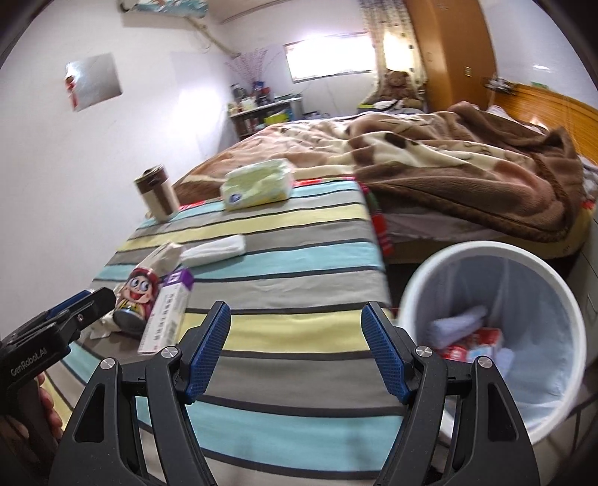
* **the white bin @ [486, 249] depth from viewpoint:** 20.8 centimetres
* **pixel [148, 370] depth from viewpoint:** 6.1 centimetres
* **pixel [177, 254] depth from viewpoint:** 33.4 centimetres
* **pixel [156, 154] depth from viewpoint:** 134.6 centimetres
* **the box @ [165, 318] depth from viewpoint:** 22.1 centimetres
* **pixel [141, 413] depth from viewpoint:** 14.7 centimetres
